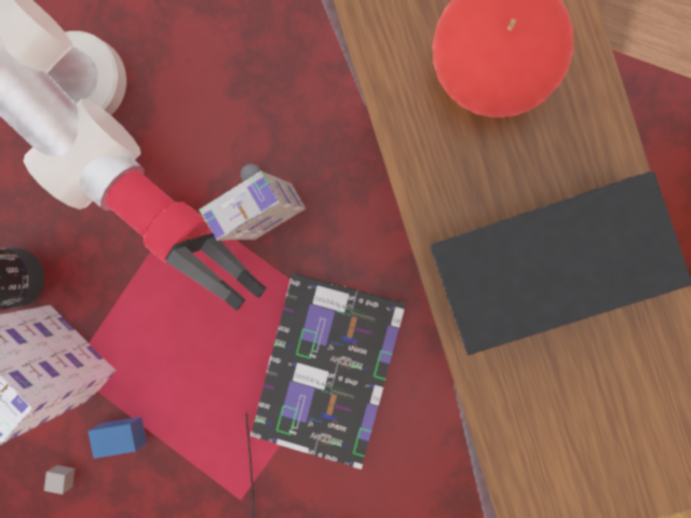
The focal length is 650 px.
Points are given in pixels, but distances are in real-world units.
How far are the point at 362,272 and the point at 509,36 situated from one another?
586 millimetres

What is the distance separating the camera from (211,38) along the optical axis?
3.017ft

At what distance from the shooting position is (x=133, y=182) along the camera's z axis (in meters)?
0.815

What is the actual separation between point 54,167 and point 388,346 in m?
0.483

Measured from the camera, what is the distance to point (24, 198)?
37.75 inches

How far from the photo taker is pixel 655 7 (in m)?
1.685

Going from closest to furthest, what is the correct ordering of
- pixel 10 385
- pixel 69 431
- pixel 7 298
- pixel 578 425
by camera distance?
1. pixel 578 425
2. pixel 10 385
3. pixel 7 298
4. pixel 69 431

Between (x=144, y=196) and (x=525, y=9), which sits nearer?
(x=525, y=9)

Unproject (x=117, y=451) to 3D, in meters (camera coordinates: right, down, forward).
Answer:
(-0.319, 0.269, 0.913)

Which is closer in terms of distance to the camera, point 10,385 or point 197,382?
point 10,385

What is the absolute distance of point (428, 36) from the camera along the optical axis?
416 millimetres

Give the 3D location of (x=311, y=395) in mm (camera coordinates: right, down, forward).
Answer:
(-47, 188, 901)

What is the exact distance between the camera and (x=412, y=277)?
0.900m

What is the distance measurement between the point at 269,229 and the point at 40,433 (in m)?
0.462

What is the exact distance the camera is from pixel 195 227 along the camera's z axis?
0.804 meters

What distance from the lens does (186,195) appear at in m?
0.932

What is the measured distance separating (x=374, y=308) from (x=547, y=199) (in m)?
0.494
